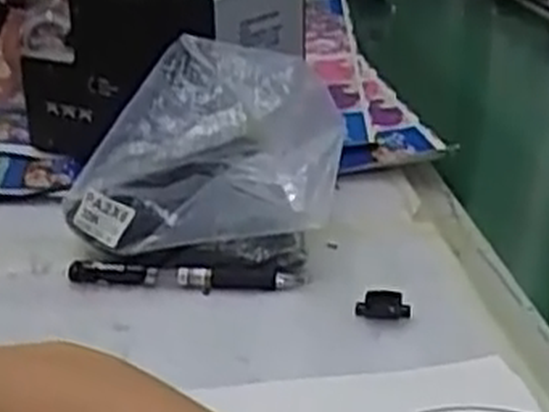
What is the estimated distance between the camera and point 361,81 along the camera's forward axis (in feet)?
3.161

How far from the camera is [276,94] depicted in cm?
60.2

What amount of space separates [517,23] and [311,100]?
3.120 ft

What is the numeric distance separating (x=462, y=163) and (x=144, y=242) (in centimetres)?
69.6

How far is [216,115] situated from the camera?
1.967ft

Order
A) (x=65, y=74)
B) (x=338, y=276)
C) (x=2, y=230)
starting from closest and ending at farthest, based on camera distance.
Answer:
(x=338, y=276) → (x=2, y=230) → (x=65, y=74)

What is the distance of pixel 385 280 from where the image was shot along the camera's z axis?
554mm

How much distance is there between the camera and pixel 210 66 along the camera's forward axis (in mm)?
601

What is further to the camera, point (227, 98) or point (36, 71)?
point (36, 71)

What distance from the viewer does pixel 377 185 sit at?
0.704m

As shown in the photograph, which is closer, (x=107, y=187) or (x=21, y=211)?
(x=107, y=187)

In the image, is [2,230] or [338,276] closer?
[338,276]

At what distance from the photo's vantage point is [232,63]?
60.9 centimetres

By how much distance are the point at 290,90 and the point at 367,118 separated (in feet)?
0.819

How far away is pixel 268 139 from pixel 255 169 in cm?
2.3

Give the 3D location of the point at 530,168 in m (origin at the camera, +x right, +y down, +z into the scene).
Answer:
(0.298, -0.044, 1.121)

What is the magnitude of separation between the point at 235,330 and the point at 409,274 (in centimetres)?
10.8

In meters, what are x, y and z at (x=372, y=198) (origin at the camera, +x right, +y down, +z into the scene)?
(0.069, -0.005, 0.685)

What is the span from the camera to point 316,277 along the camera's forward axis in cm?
58.3

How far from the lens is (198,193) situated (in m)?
0.588

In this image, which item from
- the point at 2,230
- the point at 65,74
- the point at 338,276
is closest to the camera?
the point at 338,276

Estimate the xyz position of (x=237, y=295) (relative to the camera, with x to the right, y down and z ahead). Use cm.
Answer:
(-2.1, 5.2, 56.3)

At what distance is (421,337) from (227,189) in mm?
154
